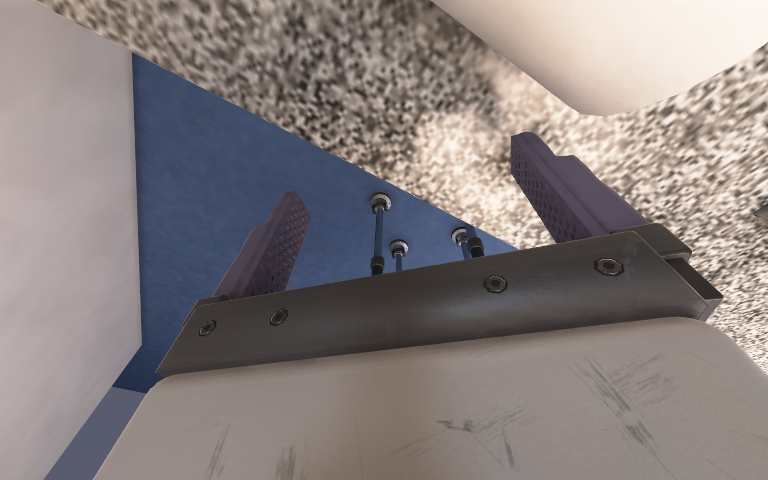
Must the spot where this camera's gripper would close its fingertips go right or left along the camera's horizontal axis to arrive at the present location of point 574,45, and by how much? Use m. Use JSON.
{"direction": "right", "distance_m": 0.043}

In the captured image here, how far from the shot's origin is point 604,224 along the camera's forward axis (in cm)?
7.7

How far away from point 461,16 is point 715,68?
0.219 feet

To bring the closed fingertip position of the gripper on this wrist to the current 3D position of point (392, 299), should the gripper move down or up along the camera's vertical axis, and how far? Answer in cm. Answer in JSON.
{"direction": "down", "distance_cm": 4.4}

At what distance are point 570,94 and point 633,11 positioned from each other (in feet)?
0.103

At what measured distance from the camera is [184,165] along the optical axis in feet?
3.870

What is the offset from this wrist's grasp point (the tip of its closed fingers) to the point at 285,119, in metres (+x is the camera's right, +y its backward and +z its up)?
(-0.063, -0.007, 0.036)

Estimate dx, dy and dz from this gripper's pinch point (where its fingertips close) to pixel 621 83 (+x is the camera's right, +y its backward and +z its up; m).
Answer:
(0.060, 0.068, 0.014)

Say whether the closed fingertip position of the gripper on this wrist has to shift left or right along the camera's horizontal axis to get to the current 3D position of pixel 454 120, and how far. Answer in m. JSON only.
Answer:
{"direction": "right", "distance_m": 0.030}

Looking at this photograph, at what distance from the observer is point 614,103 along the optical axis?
90mm

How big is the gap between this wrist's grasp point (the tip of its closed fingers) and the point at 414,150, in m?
0.028

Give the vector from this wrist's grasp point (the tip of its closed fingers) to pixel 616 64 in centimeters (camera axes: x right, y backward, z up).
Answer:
(5.5, 7.2, 1.7)

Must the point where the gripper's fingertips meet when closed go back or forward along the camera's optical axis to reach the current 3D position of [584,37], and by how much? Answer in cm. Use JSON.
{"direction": "back", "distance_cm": 7.6}

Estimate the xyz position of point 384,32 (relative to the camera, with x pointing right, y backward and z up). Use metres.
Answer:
(0.000, -0.129, 0.095)

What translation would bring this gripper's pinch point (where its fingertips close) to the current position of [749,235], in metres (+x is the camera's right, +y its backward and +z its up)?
(0.247, -0.048, -0.028)

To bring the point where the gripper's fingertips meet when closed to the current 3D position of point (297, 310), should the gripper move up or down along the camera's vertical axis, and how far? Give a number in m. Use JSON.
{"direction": "down", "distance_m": 0.048}

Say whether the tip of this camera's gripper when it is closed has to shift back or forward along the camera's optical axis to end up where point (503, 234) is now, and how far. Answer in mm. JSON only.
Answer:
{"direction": "forward", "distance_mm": 55}

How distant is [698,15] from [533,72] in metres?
0.039

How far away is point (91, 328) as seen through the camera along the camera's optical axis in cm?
139.0

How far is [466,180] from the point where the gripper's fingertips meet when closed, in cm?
5.2
